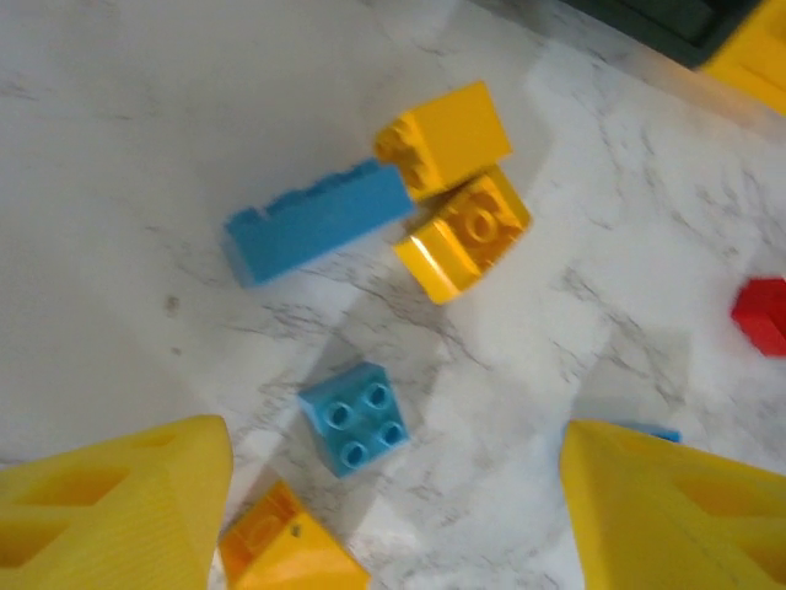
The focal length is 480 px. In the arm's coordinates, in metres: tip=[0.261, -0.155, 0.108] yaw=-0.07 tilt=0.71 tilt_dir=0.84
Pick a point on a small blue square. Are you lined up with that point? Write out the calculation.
Small blue square: at (357, 419)
Going straight down, the gripper lands at: (275, 375)
Error right in the picture ~ 0.025 m
Error up in the picture ~ -0.015 m
Picture right, in the arm's axes = (cos(yaw), sin(yaw)) = (cos(-0.07), sin(-0.07)) = (0.998, -0.070)
Picture up, in the arm's axes = (-sin(yaw), cos(yaw)) = (0.070, 0.998)
Move = error right * picture right + error up * picture up = 0.025 * (0.998, -0.070) + (-0.015) * (0.070, 0.998) = (0.024, -0.017) m
Goal = tip + move = (0.261, -0.155) + (0.024, -0.017) = (0.285, -0.172) m
Distance to move = sqrt(0.024**2 + (-0.017)**2) = 0.029 m
Lined up (within 0.02 m)? 0.029 >= 0.02, so no
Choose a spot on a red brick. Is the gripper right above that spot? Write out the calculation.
Red brick: at (764, 314)
Going straight down, the gripper lands at: (275, 375)
Error right in the picture ~ 0.292 m
Error up in the picture ~ 0.024 m
Picture right, in the arm's axes = (cos(yaw), sin(yaw)) = (cos(-0.07), sin(-0.07)) = (0.998, -0.070)
Picture up, in the arm's axes = (-sin(yaw), cos(yaw)) = (0.070, 0.998)
Move = error right * picture right + error up * picture up = 0.292 * (0.998, -0.070) + 0.024 * (0.070, 0.998) = (0.293, 0.004) m
Goal = tip + move = (0.261, -0.155) + (0.293, 0.004) = (0.554, -0.151) m
Distance to move = sqrt(0.293**2 + 0.004**2) = 0.293 m
Lined up (within 0.02 m)? 0.293 >= 0.02, so no
